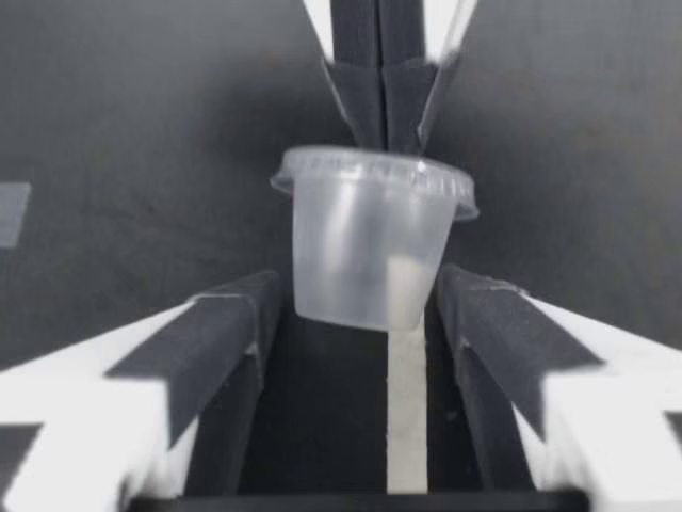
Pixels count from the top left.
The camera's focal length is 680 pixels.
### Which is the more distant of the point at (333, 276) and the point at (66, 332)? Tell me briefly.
the point at (66, 332)

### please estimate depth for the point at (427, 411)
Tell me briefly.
Close to 0.156 metres.

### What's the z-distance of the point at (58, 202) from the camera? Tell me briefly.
0.178 metres, roughly.

